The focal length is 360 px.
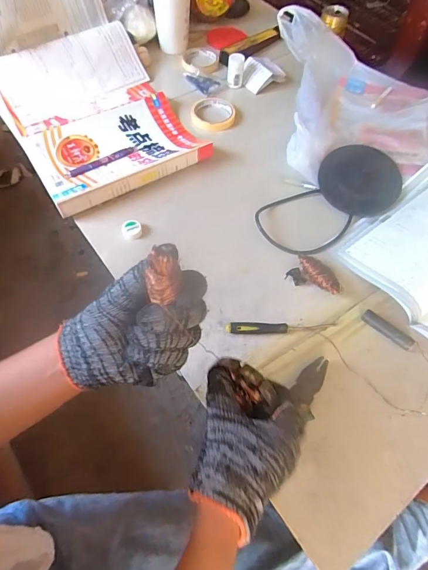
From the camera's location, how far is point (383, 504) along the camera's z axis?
16.16 inches

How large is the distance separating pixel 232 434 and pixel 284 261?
12.64 inches

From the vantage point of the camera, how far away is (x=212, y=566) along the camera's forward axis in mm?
269

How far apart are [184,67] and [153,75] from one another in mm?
79

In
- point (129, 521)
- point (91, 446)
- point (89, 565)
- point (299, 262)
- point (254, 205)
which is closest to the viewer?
point (89, 565)

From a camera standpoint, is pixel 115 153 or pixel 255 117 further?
pixel 255 117

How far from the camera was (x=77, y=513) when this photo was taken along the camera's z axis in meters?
0.42

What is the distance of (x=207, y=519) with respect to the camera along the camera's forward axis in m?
0.28

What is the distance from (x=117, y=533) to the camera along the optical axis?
400mm

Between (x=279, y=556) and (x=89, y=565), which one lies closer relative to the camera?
(x=89, y=565)

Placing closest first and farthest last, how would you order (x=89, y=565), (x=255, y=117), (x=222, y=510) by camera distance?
(x=222, y=510) → (x=89, y=565) → (x=255, y=117)

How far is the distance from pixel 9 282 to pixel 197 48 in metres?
0.84

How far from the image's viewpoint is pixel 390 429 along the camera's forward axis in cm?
45.4

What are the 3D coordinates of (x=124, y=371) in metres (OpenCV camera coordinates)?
(-0.073, 0.071, 0.294)

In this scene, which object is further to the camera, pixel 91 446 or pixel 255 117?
pixel 91 446

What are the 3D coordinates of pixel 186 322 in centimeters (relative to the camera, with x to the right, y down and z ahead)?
(-2.1, 2.8, 26.7)

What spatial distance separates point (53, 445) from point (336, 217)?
835mm

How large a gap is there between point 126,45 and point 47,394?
0.79 meters

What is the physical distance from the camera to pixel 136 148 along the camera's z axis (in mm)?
692

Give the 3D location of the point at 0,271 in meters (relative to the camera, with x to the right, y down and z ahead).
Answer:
(-0.659, -0.041, 1.110)

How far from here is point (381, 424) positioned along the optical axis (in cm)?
45.8

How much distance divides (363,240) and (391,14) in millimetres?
1217

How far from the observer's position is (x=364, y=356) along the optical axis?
0.50 metres
